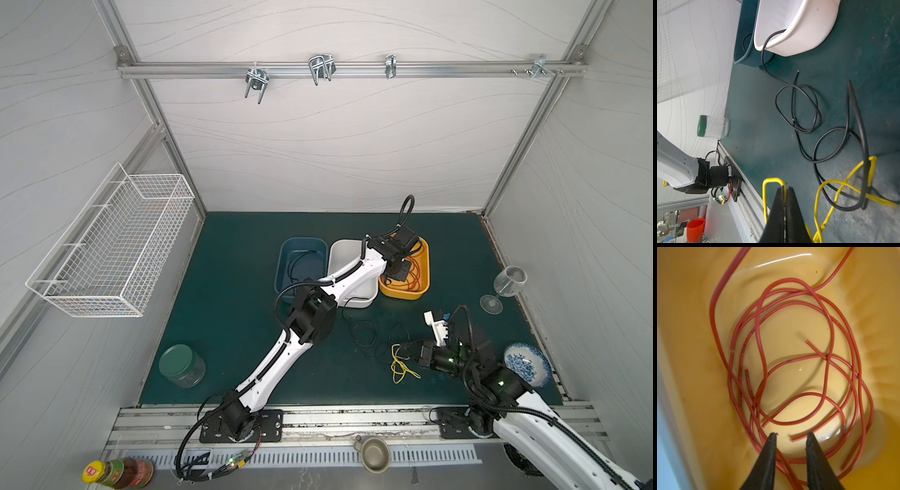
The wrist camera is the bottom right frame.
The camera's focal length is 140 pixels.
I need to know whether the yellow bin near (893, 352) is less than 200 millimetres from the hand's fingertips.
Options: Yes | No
Yes
